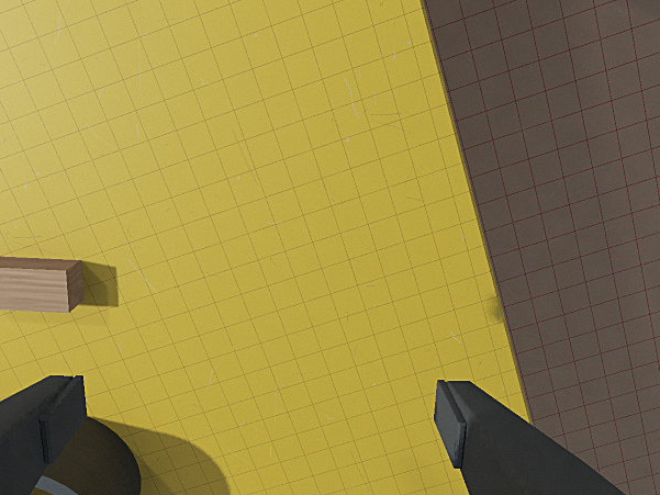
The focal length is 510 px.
the block left/right from fingers:
127 mm left
the point at x=347, y=299 left or right of hand:
Right
camera-to-point at x=347, y=299 distance:
270 mm
